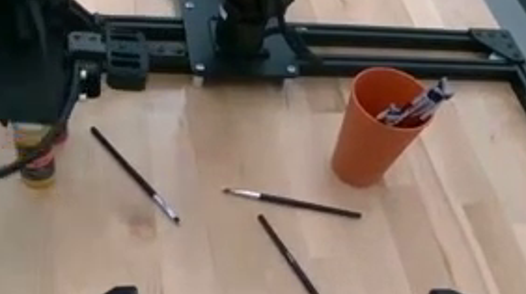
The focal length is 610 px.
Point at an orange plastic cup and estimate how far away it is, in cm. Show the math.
Position in the image: (373, 142)
Edge pixels: (367, 186), (399, 71)
Span in pixels = sqrt((399 - 367)**2 + (186 - 71)**2) = 119 px
Actual span ~ 11.9 cm
Depth = focal length * actual span / span in pixels = 610 * 11.9 / 119 = 61.0 cm
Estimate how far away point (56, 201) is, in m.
0.569
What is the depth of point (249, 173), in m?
0.627
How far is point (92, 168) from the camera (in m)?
0.596
